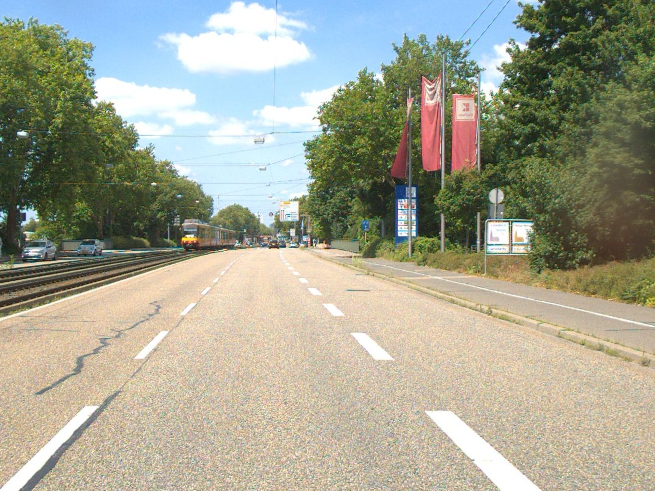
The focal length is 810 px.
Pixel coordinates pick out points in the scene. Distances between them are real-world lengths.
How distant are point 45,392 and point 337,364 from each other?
3577mm

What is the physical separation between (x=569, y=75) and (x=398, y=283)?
12.4m

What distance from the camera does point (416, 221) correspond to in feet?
182

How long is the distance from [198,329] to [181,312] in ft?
9.66

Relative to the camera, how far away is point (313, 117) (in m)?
58.9

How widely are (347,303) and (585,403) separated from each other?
37.3 ft

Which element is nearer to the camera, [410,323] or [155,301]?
[410,323]

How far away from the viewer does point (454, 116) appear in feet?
146

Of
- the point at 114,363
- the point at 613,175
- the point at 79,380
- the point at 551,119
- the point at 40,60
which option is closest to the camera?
the point at 79,380

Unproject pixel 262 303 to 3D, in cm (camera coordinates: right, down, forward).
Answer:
(-150, 129, 1862)

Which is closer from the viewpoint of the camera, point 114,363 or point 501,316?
point 114,363

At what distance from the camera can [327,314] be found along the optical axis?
16.0 m

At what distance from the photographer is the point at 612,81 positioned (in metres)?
32.0

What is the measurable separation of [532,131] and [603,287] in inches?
730

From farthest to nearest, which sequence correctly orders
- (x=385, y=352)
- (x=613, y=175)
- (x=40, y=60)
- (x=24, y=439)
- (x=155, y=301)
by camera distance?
1. (x=40, y=60)
2. (x=613, y=175)
3. (x=155, y=301)
4. (x=385, y=352)
5. (x=24, y=439)

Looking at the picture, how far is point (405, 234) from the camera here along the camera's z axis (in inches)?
2188

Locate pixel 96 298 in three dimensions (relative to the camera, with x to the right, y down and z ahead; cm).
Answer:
(-561, 123, 1925)

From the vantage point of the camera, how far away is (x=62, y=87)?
64.2m

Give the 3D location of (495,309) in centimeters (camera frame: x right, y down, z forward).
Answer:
(349, 127, 1708)

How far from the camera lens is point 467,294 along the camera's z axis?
809 inches

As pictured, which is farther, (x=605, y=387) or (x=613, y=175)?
(x=613, y=175)

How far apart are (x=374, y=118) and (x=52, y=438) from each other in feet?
163

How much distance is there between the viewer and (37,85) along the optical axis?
59.9 meters
